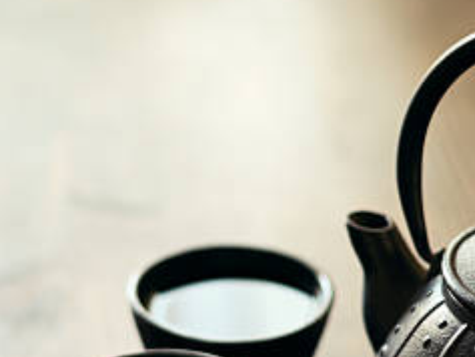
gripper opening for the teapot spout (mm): 22
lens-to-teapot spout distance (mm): 770
